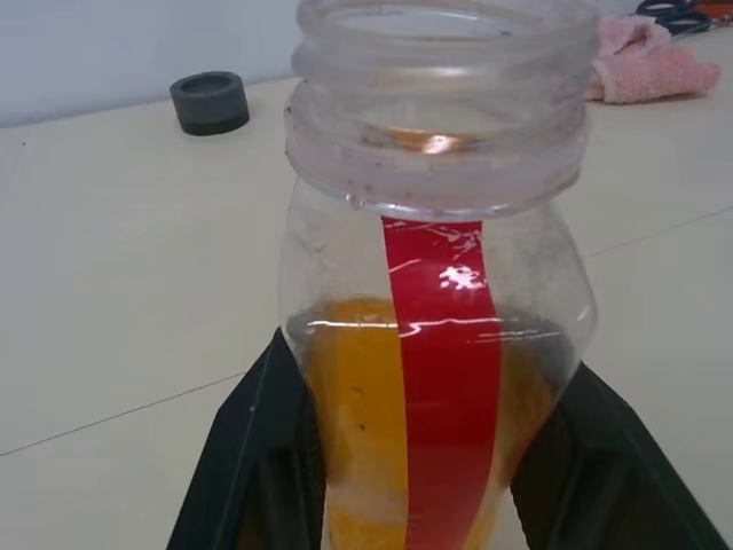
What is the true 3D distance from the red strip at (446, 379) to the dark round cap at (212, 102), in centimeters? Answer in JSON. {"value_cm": 38.5}
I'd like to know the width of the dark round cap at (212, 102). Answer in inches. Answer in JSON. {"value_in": 2.4}
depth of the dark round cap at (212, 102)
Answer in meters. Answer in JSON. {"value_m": 0.379}
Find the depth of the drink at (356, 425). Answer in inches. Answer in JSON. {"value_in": 2.5}
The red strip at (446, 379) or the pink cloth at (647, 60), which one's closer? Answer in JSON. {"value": "red strip"}
